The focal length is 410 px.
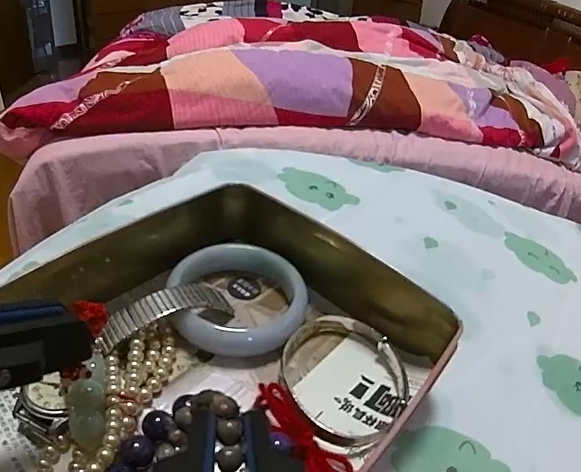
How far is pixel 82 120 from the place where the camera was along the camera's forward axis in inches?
28.73

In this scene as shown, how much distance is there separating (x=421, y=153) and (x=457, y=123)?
0.17 meters

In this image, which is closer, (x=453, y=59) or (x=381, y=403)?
(x=381, y=403)

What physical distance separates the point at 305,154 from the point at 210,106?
48.7 cm

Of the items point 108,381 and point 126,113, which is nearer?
point 108,381

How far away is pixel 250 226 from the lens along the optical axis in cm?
24.2

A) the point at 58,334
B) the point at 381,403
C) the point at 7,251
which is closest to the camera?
the point at 58,334

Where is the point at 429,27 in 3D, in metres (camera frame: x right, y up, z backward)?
(1.154, 1.713, -2.883)

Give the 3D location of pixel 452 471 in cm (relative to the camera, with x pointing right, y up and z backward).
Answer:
(7.8, -10.0, -15.3)

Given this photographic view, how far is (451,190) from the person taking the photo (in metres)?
0.35

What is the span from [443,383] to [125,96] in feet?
2.56

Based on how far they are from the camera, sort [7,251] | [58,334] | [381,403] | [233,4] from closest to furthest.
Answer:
[58,334], [381,403], [7,251], [233,4]

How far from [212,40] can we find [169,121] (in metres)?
0.35

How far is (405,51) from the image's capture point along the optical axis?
45.20 inches

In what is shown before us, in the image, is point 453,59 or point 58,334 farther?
point 453,59

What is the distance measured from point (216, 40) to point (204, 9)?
98.1 centimetres

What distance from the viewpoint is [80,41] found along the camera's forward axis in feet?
12.42

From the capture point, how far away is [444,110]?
95.2cm

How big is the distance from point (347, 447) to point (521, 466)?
9.5cm

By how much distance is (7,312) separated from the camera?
10.2cm

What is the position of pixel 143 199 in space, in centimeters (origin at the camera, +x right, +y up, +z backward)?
(-10.5, 2.9, -28.6)

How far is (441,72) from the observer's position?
109.4 centimetres

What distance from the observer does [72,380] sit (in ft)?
0.45
